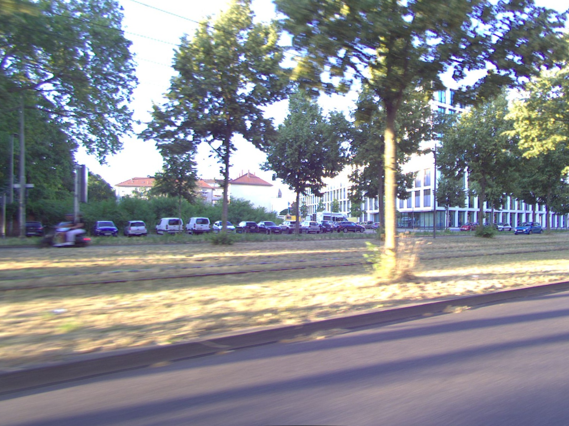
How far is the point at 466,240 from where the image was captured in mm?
19717

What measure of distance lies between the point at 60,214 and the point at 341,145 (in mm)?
30054

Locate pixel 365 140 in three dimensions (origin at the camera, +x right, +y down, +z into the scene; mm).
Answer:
(4757, -4092, 20168)

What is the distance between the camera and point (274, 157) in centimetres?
2934

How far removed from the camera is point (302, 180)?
31.4m

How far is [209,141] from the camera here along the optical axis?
18842mm

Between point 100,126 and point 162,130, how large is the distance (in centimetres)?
1717

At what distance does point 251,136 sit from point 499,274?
1174 cm

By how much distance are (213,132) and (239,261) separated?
9041 millimetres

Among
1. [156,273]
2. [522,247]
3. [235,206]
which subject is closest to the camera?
[156,273]

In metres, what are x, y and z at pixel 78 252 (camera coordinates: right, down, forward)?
(-7.33, 1.34, 12.98)

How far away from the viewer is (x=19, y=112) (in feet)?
91.2

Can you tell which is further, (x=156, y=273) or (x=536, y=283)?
(x=156, y=273)

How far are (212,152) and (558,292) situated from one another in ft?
45.7

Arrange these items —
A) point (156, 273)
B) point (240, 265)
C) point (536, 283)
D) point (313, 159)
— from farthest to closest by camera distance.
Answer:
point (313, 159)
point (240, 265)
point (156, 273)
point (536, 283)

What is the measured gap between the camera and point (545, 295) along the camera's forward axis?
6.44m

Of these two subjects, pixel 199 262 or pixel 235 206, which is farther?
pixel 235 206

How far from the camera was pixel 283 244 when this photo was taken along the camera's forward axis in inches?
652

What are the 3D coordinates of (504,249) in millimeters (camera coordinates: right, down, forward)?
(9511, 1523, 14579)

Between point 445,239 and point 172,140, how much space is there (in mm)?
16110

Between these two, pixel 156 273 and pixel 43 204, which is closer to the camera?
pixel 156 273

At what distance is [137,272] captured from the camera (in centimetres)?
825

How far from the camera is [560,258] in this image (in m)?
10.9
